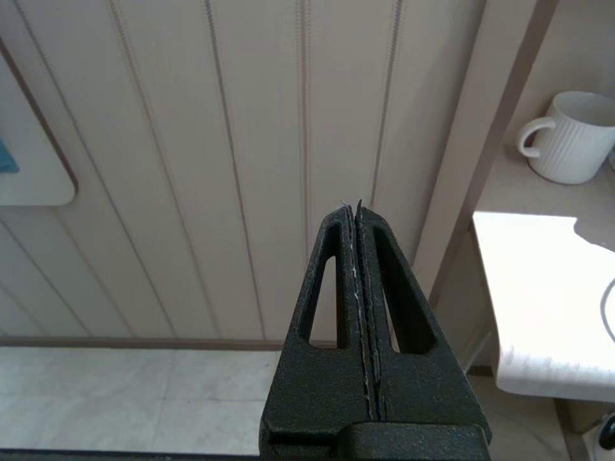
Q1. How far does the camera sit from the spot at [14, 217]? (Unit: metres) Return JSON.
A1. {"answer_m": 0.733}

Q2. Range to the spot at [104, 379]? (Unit: metres) Return JSON.
A2. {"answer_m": 0.972}

Q3. what depth is the spot at [323, 133] at
(Unit: metres) Return JSON.
A3. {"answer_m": 0.611}

Q4. How far away does the spot at [24, 125] sit from the point where this was shot? (Unit: metres) Return JSON.
A4. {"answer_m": 0.591}

